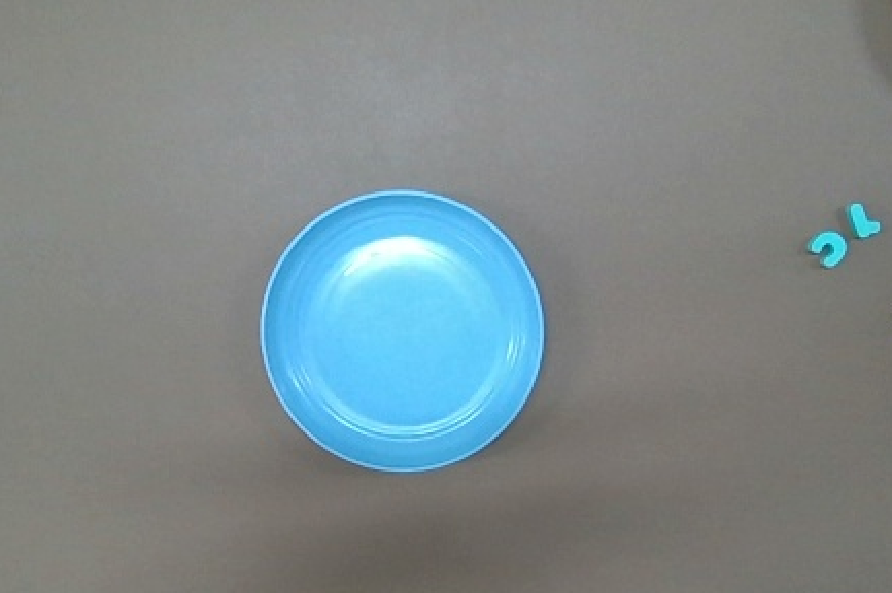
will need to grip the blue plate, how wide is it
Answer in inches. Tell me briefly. Maybe 7.7 in.
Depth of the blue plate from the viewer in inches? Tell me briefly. Estimated at 22.5 in.
